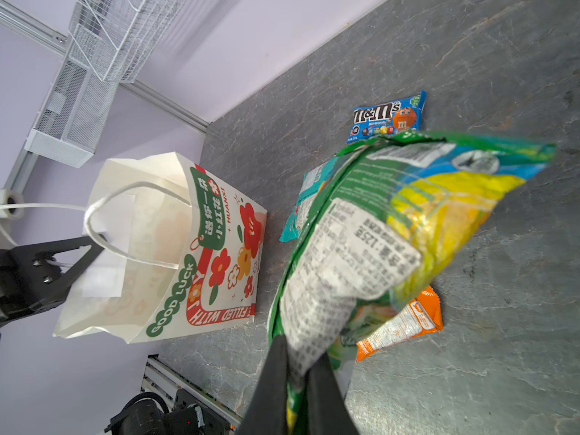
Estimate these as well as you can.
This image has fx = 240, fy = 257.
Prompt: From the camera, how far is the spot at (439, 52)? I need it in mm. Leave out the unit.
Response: 344

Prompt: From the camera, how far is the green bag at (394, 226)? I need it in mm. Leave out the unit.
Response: 70

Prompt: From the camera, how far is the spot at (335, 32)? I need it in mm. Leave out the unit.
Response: 517

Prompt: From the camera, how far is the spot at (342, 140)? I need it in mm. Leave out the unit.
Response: 430

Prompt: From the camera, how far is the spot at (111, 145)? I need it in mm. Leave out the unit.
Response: 713

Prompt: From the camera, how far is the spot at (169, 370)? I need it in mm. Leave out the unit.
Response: 644

